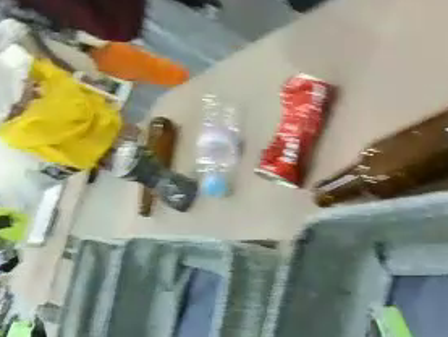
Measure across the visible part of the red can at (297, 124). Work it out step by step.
Physical size ≈ 12.5 cm
Edge pixels: (278, 182), (313, 76)
Size in the image = √((313 − 278)² + (182 − 76)²) = 112 px
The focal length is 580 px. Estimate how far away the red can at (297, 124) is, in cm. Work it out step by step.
Depth = focal length × physical size ÷ size in the image = 580 × 12.5 ÷ 112 = 64.7 cm
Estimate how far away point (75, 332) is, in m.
1.053
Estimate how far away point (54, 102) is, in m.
2.576
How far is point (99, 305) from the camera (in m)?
1.081
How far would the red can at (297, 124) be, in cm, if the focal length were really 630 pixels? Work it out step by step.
Depth = focal length × physical size ÷ size in the image = 630 × 12.5 ÷ 112 = 70.3 cm
